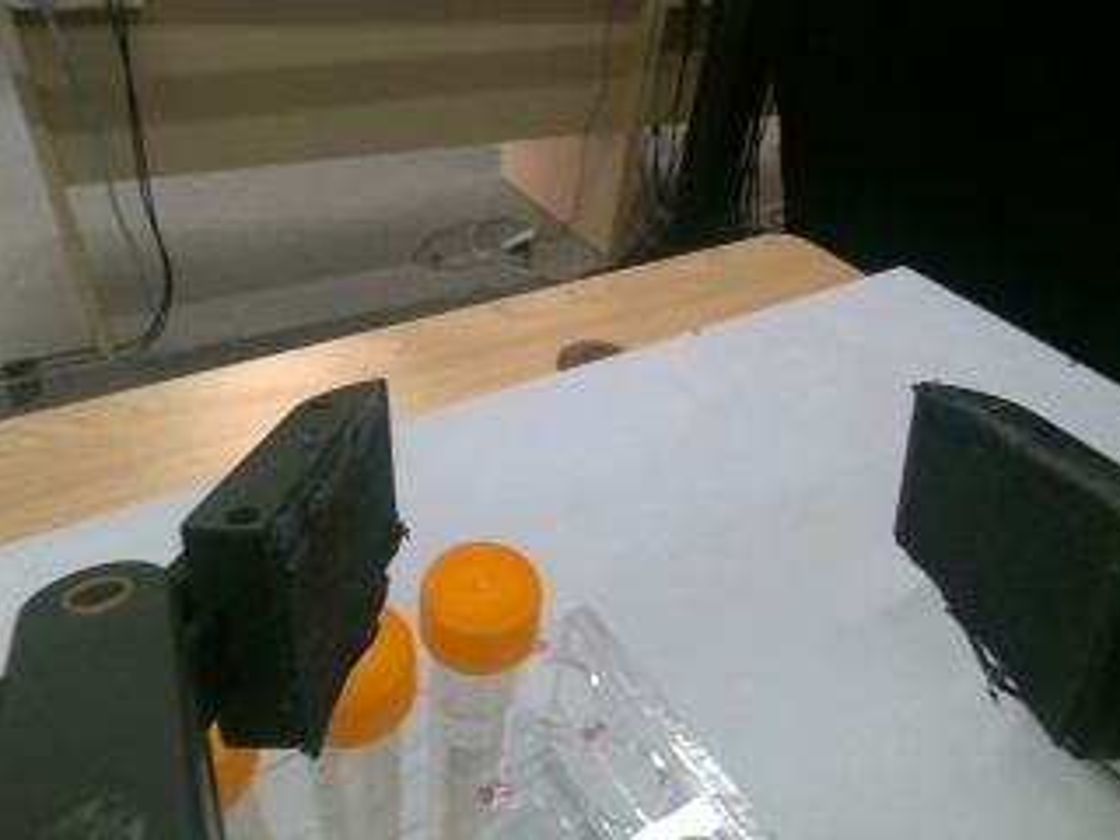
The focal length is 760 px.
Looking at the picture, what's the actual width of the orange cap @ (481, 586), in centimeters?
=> 1.9 cm
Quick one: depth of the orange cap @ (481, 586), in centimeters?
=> 12.8 cm
